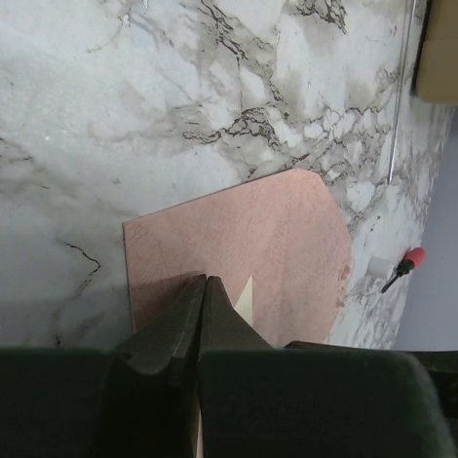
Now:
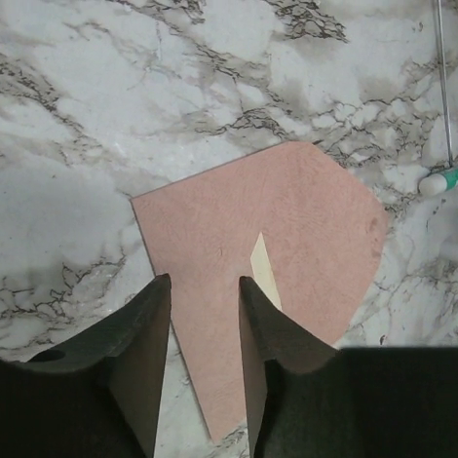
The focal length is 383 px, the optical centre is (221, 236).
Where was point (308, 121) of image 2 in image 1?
[301, 129]
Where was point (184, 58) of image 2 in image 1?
[181, 13]
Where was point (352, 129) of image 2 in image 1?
[333, 141]
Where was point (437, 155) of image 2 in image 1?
[382, 171]
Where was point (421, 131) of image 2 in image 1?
[377, 145]
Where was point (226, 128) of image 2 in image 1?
[220, 133]
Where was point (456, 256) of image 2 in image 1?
[376, 270]
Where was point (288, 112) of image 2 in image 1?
[285, 116]
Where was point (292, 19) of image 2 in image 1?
out of view
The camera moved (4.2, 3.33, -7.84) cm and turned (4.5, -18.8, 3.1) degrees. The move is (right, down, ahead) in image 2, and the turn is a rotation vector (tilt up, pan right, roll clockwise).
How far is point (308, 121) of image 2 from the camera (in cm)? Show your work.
Match in image 1: (301, 129)
Lens distortion: small
Corrected for the turn = (301, 129) rotated by (-4.5, 18.8, -3.1) degrees = (438, 141)
Disparity in x = 438 - 308 = 130 px
Pixels from centre = 438 - 221 = 217 px
Depth = (focal length * move right - pixels from centre * move ahead) / disparity = (383 * 4.2 - 217 * (-7.84)) / 130 = (1608.6 - (-1701.28)) / 130 = 3309.88 / 130 = 25.5 cm
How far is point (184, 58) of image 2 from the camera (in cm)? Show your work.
Match in image 1: (181, 13)
Lens distortion: small
Corrected for the turn = (181, 13) rotated by (-4.5, 18.8, -3.1) degrees = (296, 48)
Disparity in x = 296 - 184 = 112 px
Pixels from centre = 296 - 221 = 75 px
Depth = (focal length * move right - pixels from centre * move ahead) / disparity = (383 * 4.2 - 75 * (-7.84)) / 112 = (1608.6 - (-588)) / 112 = 2196.6 / 112 = 19.6 cm
